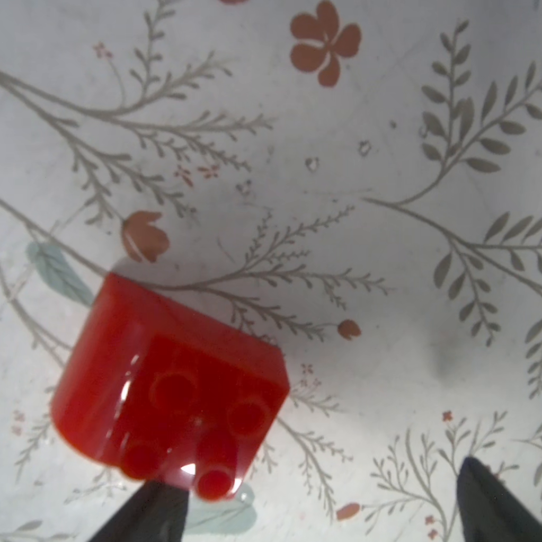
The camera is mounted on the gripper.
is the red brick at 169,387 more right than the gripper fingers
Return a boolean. False
